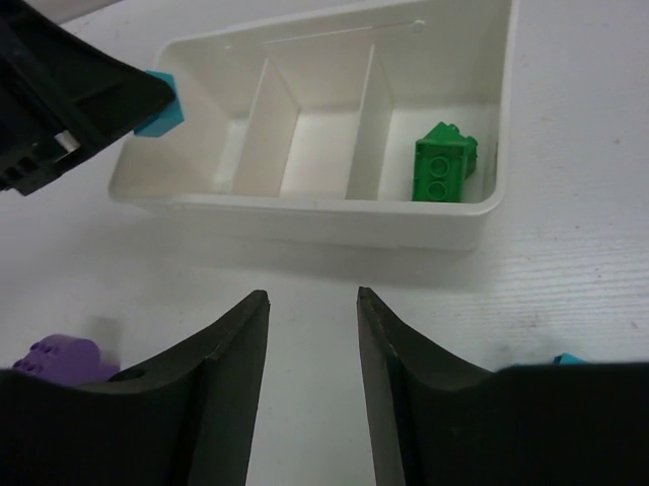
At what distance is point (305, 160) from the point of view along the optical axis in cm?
34.4

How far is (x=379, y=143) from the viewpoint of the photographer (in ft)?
0.991

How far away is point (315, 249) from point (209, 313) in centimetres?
10.7

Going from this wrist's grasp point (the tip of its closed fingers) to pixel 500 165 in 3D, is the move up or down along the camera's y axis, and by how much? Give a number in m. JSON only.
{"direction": "up", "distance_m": 0.058}

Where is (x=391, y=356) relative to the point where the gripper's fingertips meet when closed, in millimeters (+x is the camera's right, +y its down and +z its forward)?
(19, 4, -66)

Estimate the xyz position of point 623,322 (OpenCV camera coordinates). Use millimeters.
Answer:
(174, 45, 232)

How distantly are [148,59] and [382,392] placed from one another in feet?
1.725

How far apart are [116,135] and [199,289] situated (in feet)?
0.573

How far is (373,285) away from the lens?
293mm

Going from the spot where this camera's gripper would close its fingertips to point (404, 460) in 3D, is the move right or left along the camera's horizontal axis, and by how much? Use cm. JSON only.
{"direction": "right", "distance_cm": 1.8}

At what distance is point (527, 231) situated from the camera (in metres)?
0.266

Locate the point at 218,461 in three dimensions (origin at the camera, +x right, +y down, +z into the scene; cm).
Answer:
(-2.2, 4.4, 8.0)

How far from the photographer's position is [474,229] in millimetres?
218

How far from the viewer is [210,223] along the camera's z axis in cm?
30.7

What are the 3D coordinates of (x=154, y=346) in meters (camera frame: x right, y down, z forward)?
(-0.149, 0.088, 0.346)

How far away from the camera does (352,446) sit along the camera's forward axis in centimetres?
26.4

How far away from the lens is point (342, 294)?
29.9cm

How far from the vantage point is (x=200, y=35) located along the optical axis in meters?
0.307

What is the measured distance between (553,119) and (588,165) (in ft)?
0.139

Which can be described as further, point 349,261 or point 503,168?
point 349,261

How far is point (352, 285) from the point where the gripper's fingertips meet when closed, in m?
0.152

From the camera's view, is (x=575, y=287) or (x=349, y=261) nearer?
(x=575, y=287)

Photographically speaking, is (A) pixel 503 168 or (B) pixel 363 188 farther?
(B) pixel 363 188

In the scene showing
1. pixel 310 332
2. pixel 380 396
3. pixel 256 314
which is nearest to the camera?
pixel 380 396

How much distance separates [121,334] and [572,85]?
1.383 ft

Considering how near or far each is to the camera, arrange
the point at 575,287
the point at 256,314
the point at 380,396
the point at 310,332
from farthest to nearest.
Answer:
the point at 310,332
the point at 575,287
the point at 256,314
the point at 380,396

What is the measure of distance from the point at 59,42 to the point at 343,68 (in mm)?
183
